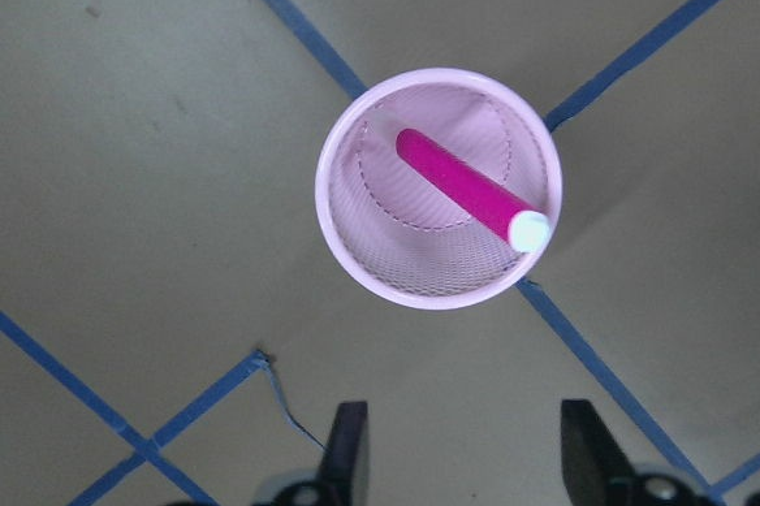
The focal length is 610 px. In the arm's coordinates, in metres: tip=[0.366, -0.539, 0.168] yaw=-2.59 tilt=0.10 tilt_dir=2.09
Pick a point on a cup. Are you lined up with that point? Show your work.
Cup: at (392, 275)
Spot straight below the gripper: (442, 255)
Offset right in the picture ≈ -0.022 m
Offset up in the picture ≈ 0.015 m (as if seen from straight overhead; perspective puts the point's pixel below the landing spot)
Picture right, in the arm's axes = (cos(yaw), sin(yaw)) = (cos(-2.59), sin(-2.59)) = (-0.852, -0.524)
Picture up, in the arm's axes = (-sin(yaw), cos(yaw)) = (0.524, -0.852)
Move = offset right × picture right + offset up × picture up = -0.022 × (-0.852, -0.524) + 0.015 × (0.524, -0.852) = (0.027, -0.001) m
Target = tip + move = (0.366, -0.539) + (0.027, -0.001) = (0.393, -0.540) m
Length of the move = √(0.027² + (-0.001)²) = 0.027 m
Lined up (within 0.02 m)? 0.027 ≥ 0.02, so no
